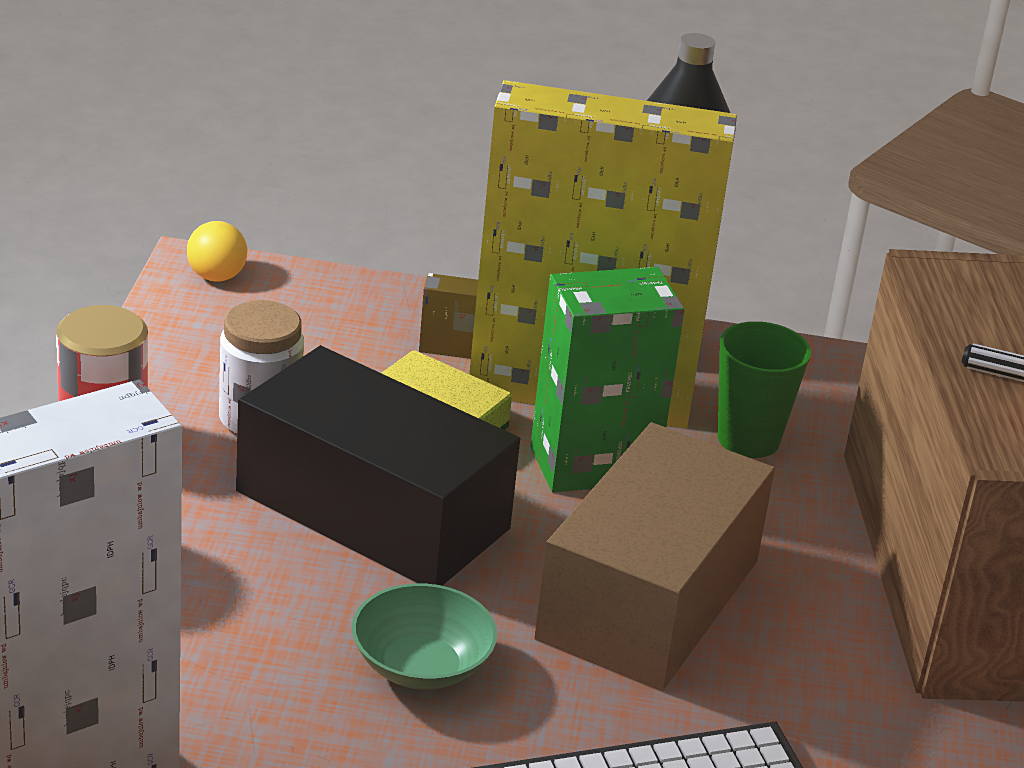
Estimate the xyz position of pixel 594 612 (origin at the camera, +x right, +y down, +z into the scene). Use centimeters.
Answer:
(6.2, 17.2, 169.9)

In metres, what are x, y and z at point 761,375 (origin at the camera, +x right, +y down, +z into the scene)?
(0.211, -0.007, 1.910)

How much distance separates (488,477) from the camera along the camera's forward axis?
1.78 m

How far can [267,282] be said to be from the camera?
7.021 feet

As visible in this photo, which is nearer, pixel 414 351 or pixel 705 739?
pixel 705 739

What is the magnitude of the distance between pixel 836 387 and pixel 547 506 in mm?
344

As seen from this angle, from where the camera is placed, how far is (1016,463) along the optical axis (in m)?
1.63

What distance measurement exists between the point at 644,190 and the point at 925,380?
29.5cm

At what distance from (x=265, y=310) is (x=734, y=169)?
2.41 m

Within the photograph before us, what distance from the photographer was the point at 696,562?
1.68 metres

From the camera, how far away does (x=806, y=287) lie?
12.704 ft

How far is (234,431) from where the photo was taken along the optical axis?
1.92 meters

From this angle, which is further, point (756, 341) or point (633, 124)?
point (756, 341)

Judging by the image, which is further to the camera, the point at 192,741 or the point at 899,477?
the point at 899,477

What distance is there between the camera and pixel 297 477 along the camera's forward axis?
1813 millimetres

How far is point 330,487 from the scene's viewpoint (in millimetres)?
1796

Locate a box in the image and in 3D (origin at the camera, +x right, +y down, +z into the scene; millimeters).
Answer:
(602, 370), at (74, -11, 1843)

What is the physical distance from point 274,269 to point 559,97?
16.17 inches
